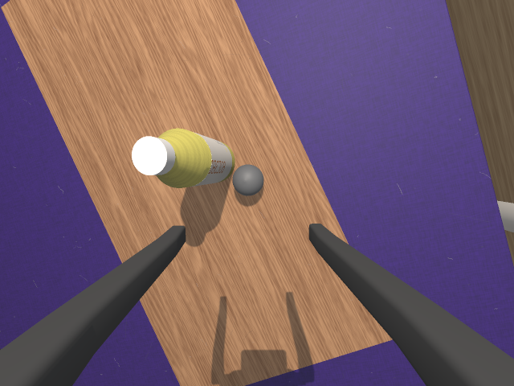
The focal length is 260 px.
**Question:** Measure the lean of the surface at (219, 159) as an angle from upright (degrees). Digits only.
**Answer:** 0

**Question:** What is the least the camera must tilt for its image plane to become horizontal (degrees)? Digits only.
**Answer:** 11

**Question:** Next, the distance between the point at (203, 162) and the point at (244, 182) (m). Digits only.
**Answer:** 0.078

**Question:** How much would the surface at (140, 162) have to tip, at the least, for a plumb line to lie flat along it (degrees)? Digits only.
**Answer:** 90

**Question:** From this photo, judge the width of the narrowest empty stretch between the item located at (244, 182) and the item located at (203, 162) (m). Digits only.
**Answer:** 0.007

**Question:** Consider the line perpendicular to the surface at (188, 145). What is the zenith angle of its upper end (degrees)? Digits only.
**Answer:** 64

